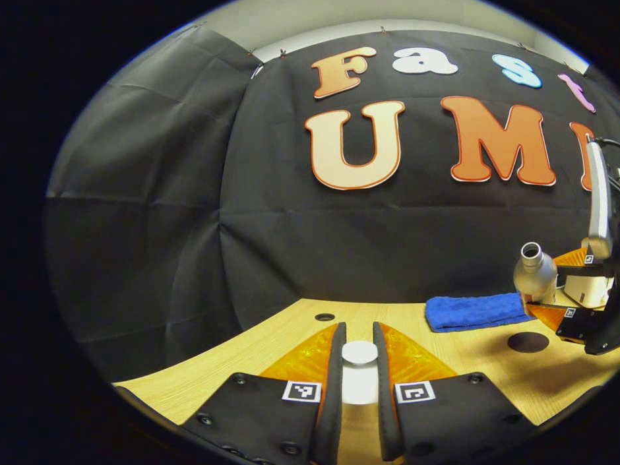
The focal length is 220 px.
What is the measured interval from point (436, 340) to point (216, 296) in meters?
0.666

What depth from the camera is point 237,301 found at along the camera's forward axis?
28.15 inches

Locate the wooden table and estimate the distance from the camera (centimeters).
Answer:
(471,365), 19.4 centimeters

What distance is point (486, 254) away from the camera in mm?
415

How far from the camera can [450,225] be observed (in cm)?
45.9

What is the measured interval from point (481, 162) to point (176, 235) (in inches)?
34.53

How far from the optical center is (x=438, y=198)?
0.469 m

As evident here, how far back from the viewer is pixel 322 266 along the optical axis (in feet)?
2.049

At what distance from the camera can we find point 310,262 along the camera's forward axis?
637 mm

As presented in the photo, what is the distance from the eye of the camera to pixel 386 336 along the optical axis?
0.346 feet

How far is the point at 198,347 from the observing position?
0.511 metres

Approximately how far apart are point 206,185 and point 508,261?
967 millimetres

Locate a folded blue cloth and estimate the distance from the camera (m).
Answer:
(473, 311), 0.347 m

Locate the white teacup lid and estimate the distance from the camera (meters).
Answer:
(359, 354), 0.091 meters

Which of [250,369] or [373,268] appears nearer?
[250,369]

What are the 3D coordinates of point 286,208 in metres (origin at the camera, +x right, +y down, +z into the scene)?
(-0.074, -0.083, 0.651)

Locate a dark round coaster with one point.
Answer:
(527, 341)

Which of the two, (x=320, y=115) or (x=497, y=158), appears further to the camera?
(x=320, y=115)

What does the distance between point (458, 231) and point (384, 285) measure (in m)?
0.275

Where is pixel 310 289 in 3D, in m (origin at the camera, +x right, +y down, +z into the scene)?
(-0.004, 0.203, 0.648)
